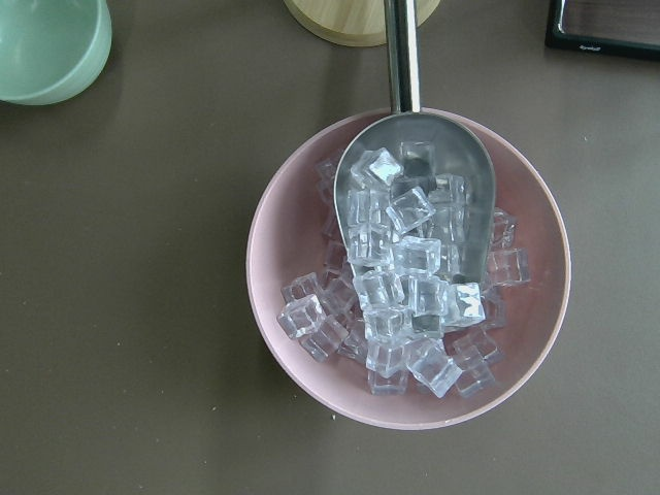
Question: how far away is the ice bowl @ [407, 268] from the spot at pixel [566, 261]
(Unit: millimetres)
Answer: 94

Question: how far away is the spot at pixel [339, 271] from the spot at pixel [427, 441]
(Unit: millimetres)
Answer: 153

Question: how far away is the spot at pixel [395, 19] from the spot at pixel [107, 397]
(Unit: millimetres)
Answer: 360

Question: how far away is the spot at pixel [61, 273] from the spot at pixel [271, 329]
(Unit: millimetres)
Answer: 221

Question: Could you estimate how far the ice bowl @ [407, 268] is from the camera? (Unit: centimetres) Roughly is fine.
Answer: 29

